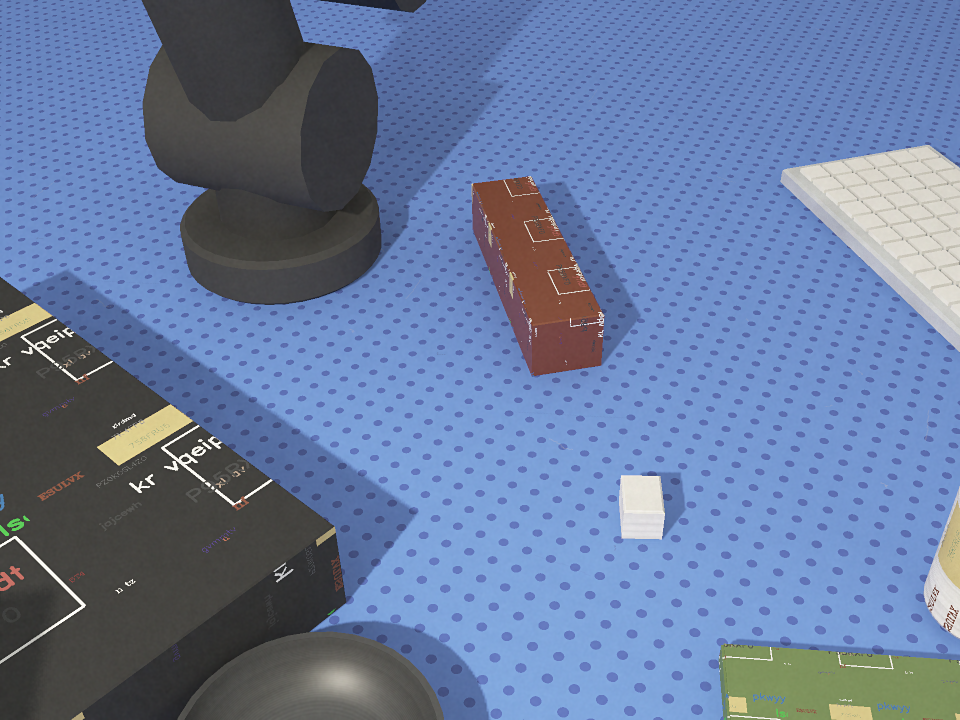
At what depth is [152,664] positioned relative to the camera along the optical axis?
44.1cm

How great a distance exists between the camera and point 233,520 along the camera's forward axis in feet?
1.636

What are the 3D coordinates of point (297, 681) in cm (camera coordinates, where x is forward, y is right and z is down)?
(48.2, -8.2, 14.4)

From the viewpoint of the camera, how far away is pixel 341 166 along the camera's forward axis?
70.9cm

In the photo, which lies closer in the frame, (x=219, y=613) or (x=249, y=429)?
(x=219, y=613)

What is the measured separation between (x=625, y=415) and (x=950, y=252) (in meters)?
0.277

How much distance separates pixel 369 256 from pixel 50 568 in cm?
33.9

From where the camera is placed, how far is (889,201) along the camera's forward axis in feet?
2.595

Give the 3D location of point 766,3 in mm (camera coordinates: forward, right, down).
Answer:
(1147, 305, -379)

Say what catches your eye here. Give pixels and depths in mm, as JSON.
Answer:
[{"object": "block", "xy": [641, 507], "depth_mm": 547}]

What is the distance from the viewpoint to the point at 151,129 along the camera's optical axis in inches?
27.18

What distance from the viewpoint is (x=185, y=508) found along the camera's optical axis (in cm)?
50.5

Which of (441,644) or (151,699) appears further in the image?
(441,644)

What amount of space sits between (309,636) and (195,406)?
0.705ft

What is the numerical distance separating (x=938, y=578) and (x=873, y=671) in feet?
0.189

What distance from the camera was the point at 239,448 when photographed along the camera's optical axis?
61.9 centimetres

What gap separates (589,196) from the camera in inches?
32.90

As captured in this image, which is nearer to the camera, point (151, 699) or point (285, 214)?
point (151, 699)
